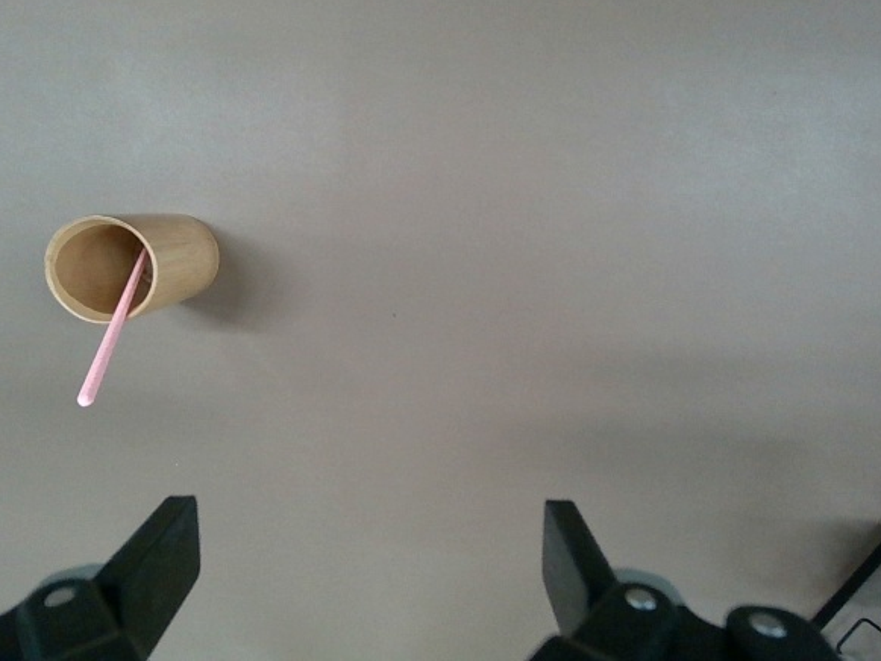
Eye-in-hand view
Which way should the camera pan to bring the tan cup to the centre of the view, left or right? left
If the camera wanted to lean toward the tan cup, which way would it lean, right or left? left
